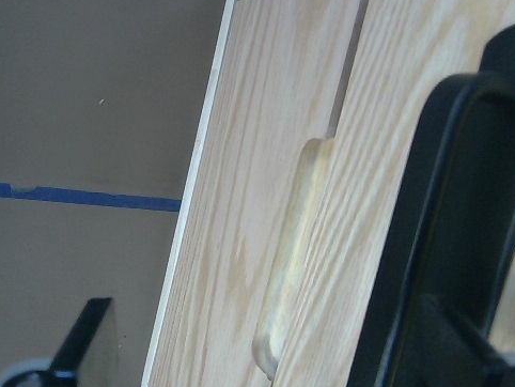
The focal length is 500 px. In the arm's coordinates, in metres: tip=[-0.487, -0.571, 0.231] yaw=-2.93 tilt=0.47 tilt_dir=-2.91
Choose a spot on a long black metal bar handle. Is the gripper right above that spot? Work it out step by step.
Long black metal bar handle: at (484, 120)
Spot straight below the gripper: (105, 190)
Offset right in the picture: about 0.062 m
Offset up in the picture: about 0.058 m
Picture right, in the arm's axes = (cos(yaw), sin(yaw)) = (cos(-2.93), sin(-2.93)) = (-0.978, -0.210)
Picture up, in the arm's axes = (-sin(yaw), cos(yaw)) = (0.210, -0.978)
Move = offset right * picture right + offset up * picture up = 0.062 * (-0.978, -0.210) + 0.058 * (0.210, -0.978) = (-0.048, -0.070) m
New position = tip + move = (-0.487, -0.571) + (-0.048, -0.070) = (-0.535, -0.641) m
Distance to move = sqrt((-0.048)^2 + (-0.070)^2) = 0.085 m
Lined up (within 0.02 m)? 0.085 >= 0.02, so no
